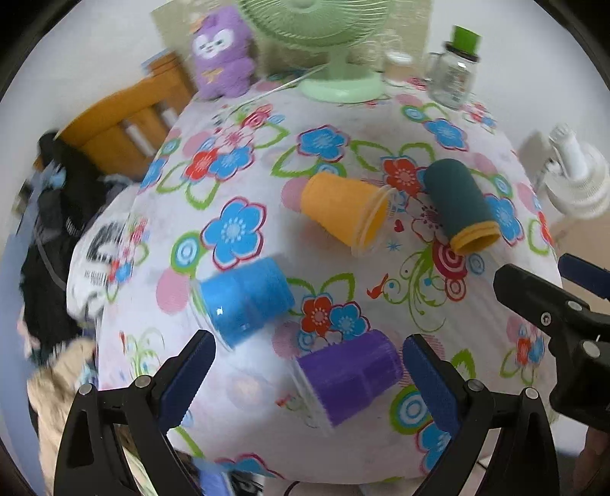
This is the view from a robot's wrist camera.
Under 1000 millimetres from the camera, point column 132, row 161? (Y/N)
Y
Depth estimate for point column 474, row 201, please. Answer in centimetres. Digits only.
19.6
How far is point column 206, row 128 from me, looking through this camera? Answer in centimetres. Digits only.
35.5
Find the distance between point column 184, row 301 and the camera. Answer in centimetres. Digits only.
24.8
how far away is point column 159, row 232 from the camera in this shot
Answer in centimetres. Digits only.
28.5
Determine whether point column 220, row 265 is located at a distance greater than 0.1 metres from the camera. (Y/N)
Y
